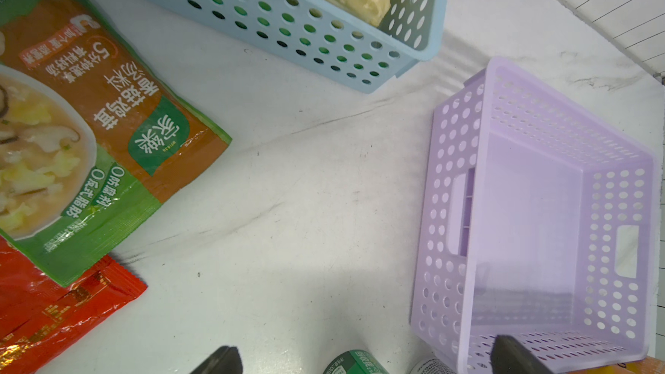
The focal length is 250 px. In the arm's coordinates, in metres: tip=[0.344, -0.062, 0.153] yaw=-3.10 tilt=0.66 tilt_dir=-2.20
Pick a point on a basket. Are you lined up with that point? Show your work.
Basket: at (443, 281)
Going straight down, the gripper lands at: (282, 279)
Offset right in the picture: about 0.130 m
Offset up in the picture: about -0.004 m
Picture right, in the arm's axes = (cos(yaw), sin(yaw)) = (cos(-3.10), sin(-3.10)) = (-0.999, -0.042)
Picture up, in the arm's axes = (-sin(yaw), cos(yaw)) = (0.042, -0.999)
Move = offset right * picture right + offset up * picture up = 0.130 * (-0.999, -0.042) + (-0.004) * (0.042, -0.999) = (-0.130, -0.001) m
Target = tip + move = (0.344, -0.062) + (-0.130, -0.001) = (0.214, -0.063) m
Length of the move = sqrt((-0.130)^2 + (-0.001)^2) = 0.130 m
Lined up (within 0.02 m)? 0.130 >= 0.02, so no
